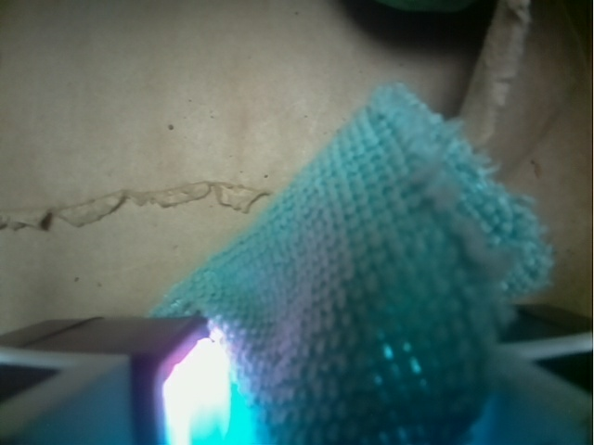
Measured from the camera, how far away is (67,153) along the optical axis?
63 millimetres

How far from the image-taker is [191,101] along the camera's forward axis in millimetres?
66

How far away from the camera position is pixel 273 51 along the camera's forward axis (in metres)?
0.067

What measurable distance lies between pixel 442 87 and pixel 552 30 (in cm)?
3.9

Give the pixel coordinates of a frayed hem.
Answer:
[464, 198]

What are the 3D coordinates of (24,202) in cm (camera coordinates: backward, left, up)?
(-6.2, 5.6, 0.5)

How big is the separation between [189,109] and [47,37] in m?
0.040

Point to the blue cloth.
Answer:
(390, 279)

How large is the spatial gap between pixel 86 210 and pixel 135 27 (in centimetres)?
4.3

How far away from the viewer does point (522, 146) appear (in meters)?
0.067

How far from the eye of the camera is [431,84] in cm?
6.8

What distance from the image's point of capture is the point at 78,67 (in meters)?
0.065

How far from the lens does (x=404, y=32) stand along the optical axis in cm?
6.9

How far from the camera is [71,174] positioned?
0.063m

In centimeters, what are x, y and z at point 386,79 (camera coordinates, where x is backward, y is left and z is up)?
(-6.8, -2.4, 3.3)
